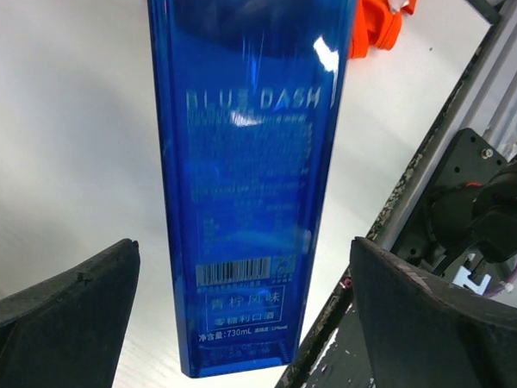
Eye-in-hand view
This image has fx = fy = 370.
<question>How far must the arm move sideways so the gripper is aligned with the orange cloth at (377, 24)? Round it. Tell me briefly.</question>
<answer>Roughly 13 centimeters right.</answer>
<question>does the blue bottle at (251, 47) fall within 19 centimeters of gripper tips
True or false?</question>
<answer>true</answer>
<question>i need the depth for the orange cloth at (377, 24)
Round it. Tell me briefly.</question>
<answer>The depth is 35 centimeters.</answer>
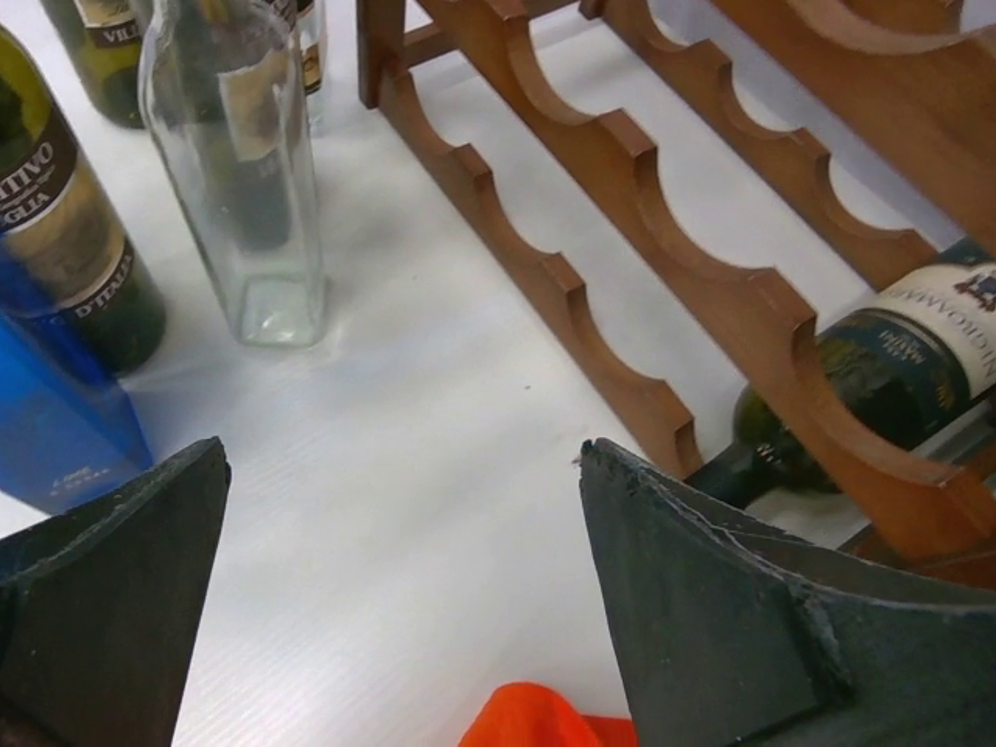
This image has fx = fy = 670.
<question>How far must the arm move sideways so the gripper is aligned with the wine bottle at (954, 326)? Round it. Tell me briefly.</question>
<answer>Roughly 27 centimeters right.</answer>
<question>does the wine rack at (942, 94) fall within 8 centimeters of gripper tips
True or false?</question>
<answer>false</answer>
<question>i need the depth for the orange cloth at (529, 716)
Round it. Tell me briefly.</question>
<answer>The depth is 29 centimeters.</answer>
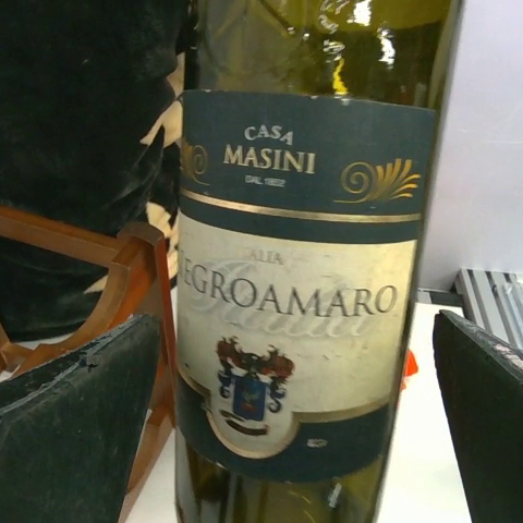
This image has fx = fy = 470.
<question>does the green wine bottle at (317, 73) fall within 20 centimeters of gripper tips
True or false?</question>
<answer>true</answer>
